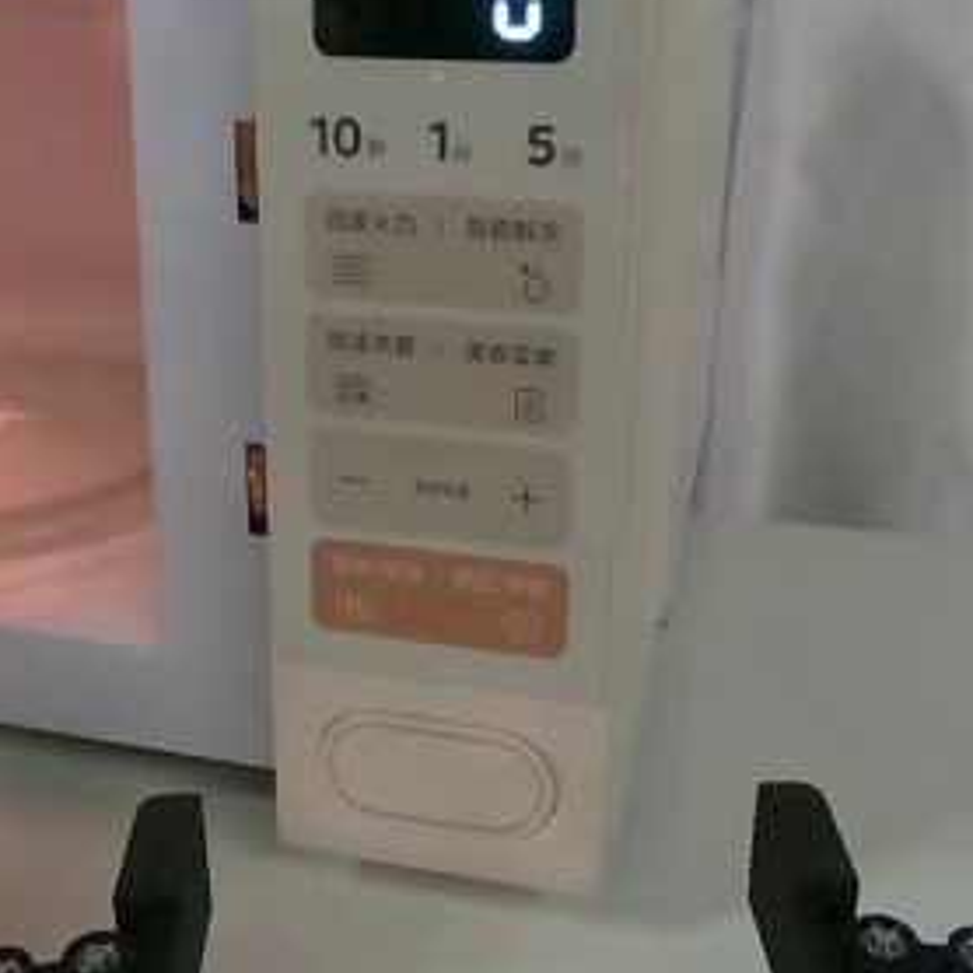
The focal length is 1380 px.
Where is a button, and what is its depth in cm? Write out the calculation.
Position in the image: (421, 768)
Endpoints: (321, 752), (556, 793)
Apparent size = √((556 − 321)² + (793 − 752)²) = 239 px
Real size ≈ 5.7 cm
Depth = focal length × real size ÷ apparent size = 1380 × 5.7 ÷ 239 = 32.9 cm
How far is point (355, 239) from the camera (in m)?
0.293
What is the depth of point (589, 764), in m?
0.319
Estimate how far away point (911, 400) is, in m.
0.626
